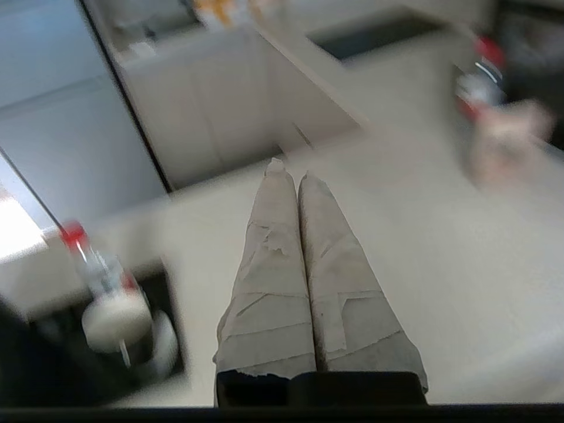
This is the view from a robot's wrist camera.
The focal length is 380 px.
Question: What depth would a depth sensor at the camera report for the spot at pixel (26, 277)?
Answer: Approx. 70.6 cm.

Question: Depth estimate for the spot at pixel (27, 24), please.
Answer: Approx. 130.9 cm.

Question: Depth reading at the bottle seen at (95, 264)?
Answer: Approx. 55.2 cm.

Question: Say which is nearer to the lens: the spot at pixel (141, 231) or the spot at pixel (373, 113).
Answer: The spot at pixel (141, 231).

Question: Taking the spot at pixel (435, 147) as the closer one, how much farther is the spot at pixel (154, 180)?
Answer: Approx. 110.6 cm.

